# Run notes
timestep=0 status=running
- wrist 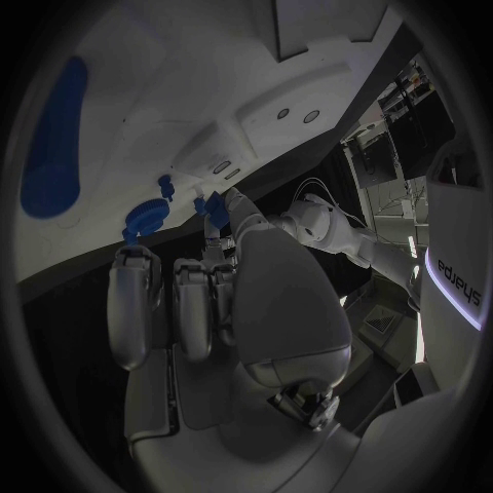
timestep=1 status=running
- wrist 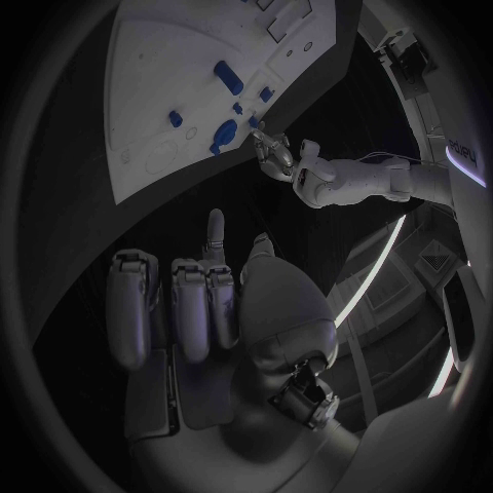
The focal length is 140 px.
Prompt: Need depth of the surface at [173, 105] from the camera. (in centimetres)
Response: 11.4 centimetres.

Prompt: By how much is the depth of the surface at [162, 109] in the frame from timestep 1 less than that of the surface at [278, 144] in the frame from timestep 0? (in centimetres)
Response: 6.5 centimetres.

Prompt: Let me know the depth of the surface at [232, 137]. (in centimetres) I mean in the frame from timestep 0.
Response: 11.9 centimetres.

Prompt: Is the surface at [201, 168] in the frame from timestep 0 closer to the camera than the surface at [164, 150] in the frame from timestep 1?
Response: Yes.

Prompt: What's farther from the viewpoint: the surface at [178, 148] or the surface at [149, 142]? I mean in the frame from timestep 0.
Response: The surface at [178, 148].

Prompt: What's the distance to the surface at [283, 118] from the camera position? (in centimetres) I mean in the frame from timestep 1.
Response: 46.1 centimetres.

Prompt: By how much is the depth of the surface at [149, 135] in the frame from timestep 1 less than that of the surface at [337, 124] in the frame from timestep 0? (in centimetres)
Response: 6.5 centimetres.

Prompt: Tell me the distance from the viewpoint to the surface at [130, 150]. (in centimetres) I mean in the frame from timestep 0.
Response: 6.7 centimetres.

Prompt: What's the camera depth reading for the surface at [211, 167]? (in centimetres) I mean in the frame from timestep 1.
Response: 40.9 centimetres.

